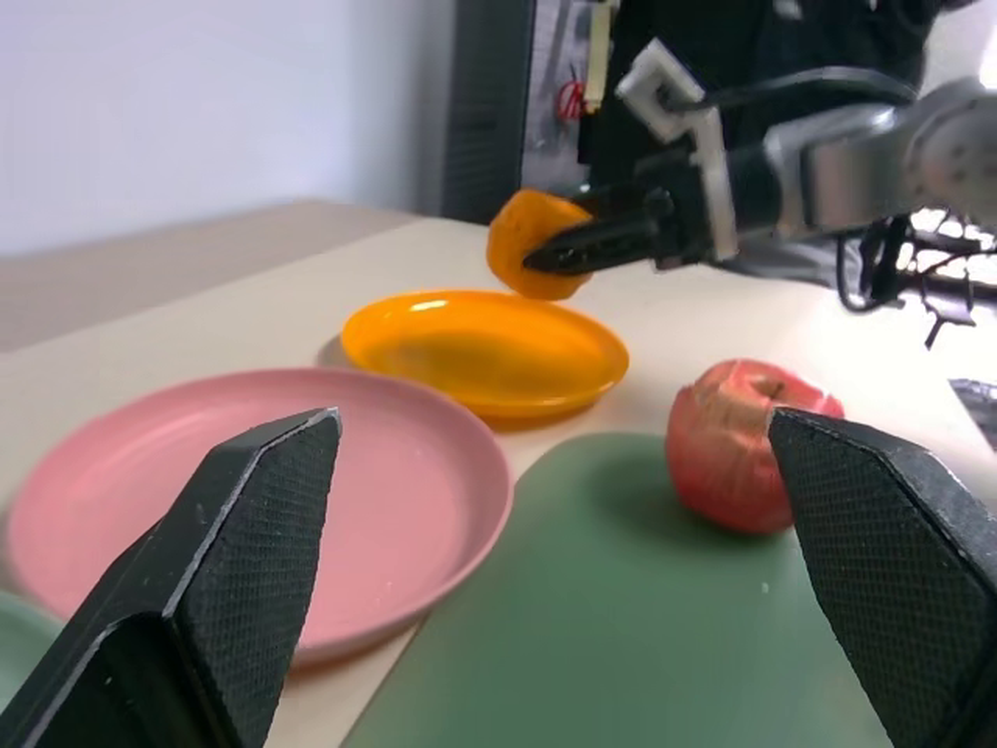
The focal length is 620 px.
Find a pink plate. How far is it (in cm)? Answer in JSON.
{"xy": [421, 497], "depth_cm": 28.0}
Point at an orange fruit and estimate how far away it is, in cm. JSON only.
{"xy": [531, 217], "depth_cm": 35.1}
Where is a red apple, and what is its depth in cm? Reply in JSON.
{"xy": [718, 451], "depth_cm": 25.6}
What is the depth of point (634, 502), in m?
0.297
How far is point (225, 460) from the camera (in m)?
0.074
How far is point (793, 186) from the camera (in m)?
0.313
